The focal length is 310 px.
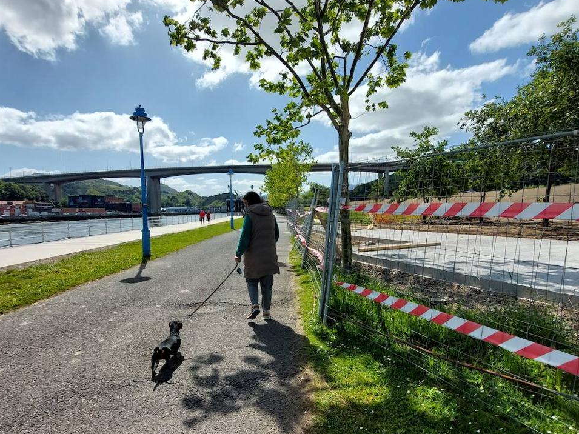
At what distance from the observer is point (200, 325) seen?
4760 mm

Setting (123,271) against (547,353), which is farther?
(123,271)

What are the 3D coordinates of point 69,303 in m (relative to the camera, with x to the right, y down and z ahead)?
(-3.84, 1.51, 5.93)

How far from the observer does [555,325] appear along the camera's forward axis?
3.12 metres

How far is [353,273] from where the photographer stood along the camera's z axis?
5398 millimetres

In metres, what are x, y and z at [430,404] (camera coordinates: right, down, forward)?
(1.16, 1.54, 2.49)

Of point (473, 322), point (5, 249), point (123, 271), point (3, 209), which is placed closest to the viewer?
point (473, 322)

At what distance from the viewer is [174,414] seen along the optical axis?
2680 millimetres

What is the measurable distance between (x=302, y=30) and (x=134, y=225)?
28.4 m

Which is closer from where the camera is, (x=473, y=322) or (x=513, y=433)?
(x=513, y=433)

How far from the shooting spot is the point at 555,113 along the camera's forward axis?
25.8 ft

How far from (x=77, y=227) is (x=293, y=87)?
23.4 meters

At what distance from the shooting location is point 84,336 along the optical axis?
14.6ft

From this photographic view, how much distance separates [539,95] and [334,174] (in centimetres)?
827

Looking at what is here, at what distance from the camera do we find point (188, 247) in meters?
14.5

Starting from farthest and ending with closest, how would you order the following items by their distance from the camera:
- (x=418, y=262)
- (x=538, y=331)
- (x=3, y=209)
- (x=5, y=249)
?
(x=3, y=209)
(x=5, y=249)
(x=418, y=262)
(x=538, y=331)

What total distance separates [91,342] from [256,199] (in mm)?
2837

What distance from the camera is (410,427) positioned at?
88.9 inches

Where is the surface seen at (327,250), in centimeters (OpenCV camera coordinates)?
(56, 48, 441)

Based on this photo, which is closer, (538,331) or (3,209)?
(538,331)

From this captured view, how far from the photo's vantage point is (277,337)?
422 cm

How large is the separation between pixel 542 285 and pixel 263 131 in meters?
6.33

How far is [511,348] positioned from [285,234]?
65.0 ft
